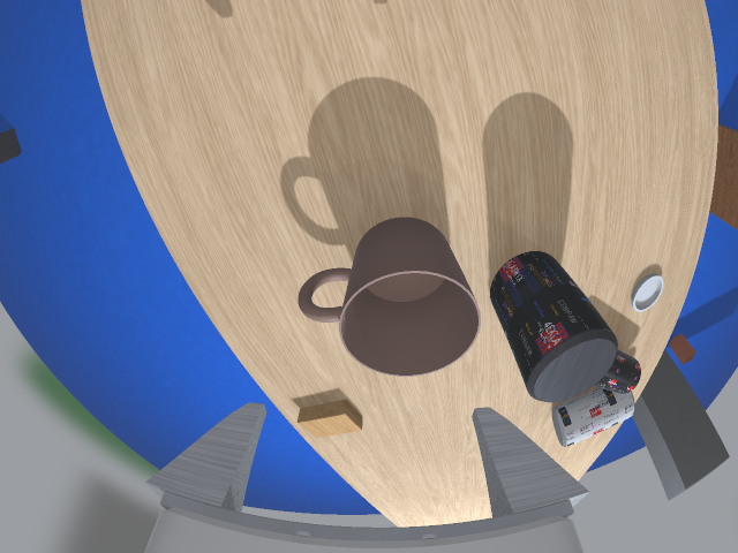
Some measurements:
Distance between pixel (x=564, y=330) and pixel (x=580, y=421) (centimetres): 28.4 cm
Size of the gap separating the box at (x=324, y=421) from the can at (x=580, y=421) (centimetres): 27.4 cm
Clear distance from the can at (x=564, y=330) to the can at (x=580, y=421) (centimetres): 19.8 cm
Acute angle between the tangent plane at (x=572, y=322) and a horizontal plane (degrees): 90 deg
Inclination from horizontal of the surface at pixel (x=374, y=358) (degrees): 88 deg
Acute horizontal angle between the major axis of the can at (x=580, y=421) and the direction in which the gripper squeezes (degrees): 27 deg
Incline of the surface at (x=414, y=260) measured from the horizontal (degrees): 88 deg
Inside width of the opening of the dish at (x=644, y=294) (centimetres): 4.5 cm
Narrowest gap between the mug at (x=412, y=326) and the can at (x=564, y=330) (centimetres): 3.8 cm
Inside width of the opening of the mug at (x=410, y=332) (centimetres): 8.5 cm
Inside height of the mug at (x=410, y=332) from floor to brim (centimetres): 8.2 cm
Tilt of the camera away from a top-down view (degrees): 33 deg
